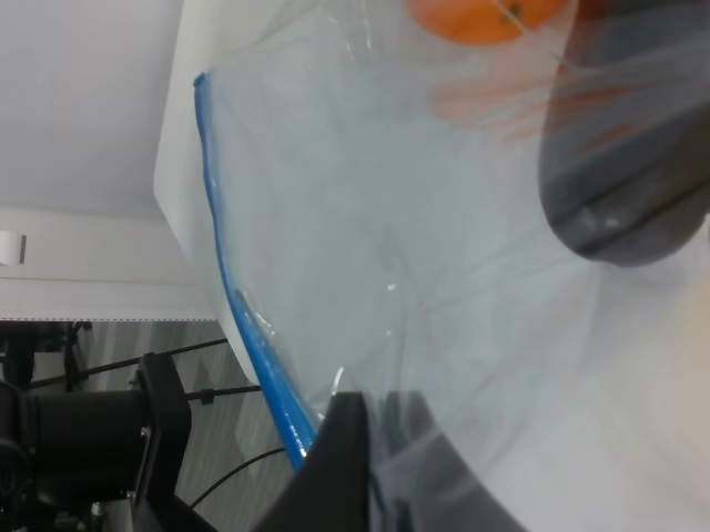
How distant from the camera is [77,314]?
5.489ft

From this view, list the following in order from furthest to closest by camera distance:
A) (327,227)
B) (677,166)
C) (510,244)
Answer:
(327,227) → (510,244) → (677,166)

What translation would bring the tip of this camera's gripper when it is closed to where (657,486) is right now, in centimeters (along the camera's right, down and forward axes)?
(10.3, 4.7, 12.0)

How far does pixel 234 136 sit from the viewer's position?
0.61m

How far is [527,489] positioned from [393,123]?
22.5 centimetres

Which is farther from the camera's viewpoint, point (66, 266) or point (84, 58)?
point (66, 266)

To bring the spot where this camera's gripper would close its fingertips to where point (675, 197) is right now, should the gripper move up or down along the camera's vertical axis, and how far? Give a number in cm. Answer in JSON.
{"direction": "up", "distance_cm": 5.4}

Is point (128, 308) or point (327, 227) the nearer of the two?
point (327, 227)

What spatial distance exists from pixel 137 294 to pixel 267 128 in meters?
1.28

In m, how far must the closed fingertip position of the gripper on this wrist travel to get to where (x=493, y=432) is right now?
0.20

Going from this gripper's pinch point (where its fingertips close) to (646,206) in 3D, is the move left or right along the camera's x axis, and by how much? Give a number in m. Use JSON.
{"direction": "right", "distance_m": 0.100}

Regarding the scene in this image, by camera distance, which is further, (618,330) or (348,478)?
(618,330)

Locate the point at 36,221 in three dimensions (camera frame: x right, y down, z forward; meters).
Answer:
(-0.702, -0.100, 1.491)

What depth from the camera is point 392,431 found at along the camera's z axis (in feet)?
0.34

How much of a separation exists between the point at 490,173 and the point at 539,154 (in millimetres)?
40

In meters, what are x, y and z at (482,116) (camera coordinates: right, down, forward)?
(0.063, -0.076, 0.345)

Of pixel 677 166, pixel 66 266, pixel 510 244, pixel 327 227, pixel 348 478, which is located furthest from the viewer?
pixel 66 266

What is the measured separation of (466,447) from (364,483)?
246 millimetres

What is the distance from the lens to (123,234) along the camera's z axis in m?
1.58

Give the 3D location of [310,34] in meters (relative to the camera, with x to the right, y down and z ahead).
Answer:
(-0.037, -0.180, 0.526)

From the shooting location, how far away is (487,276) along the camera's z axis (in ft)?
1.07

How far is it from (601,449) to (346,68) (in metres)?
0.31

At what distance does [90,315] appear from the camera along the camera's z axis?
1.68 meters

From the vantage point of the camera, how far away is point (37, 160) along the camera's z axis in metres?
1.00

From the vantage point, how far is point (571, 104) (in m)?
0.29

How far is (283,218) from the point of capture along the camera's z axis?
1.712ft

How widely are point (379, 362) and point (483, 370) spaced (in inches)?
3.39
